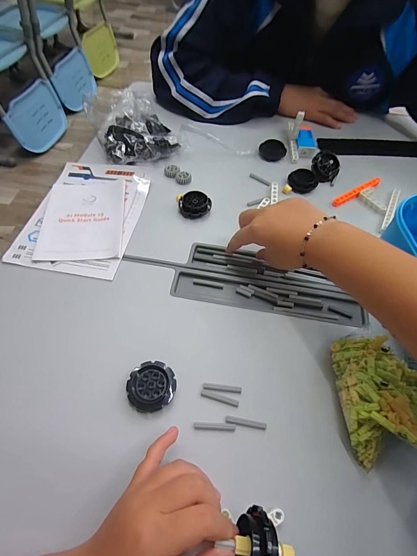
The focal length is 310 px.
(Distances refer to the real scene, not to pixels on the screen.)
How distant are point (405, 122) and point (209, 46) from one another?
1.374 feet

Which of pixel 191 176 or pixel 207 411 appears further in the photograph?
pixel 191 176

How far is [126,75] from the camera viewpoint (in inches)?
74.69

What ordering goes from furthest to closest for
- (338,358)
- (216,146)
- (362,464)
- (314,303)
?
(216,146)
(314,303)
(338,358)
(362,464)

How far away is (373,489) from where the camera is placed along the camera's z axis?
276mm

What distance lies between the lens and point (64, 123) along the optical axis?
4.924 feet

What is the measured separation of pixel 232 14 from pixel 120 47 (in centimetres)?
181.6

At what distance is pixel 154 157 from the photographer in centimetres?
50.6

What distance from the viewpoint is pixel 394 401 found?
26.8 cm

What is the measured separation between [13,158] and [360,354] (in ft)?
5.15

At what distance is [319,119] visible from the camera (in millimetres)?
614

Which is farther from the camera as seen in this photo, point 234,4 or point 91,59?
point 91,59

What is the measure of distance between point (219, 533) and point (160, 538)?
0.132 feet

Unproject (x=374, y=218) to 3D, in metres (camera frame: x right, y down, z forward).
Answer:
(0.256, -0.091, 0.478)

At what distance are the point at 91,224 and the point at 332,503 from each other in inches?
16.60

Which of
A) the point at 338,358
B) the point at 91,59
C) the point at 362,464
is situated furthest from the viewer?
the point at 91,59

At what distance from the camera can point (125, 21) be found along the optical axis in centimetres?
219.3

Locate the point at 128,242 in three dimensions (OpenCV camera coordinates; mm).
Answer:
(-110, -48, 421)

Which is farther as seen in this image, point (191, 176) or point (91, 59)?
point (91, 59)

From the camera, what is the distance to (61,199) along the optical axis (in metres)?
0.46

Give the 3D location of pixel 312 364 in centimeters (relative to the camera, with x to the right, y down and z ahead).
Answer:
(11.5, 9.5, 33.9)

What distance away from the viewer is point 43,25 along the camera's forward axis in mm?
1403
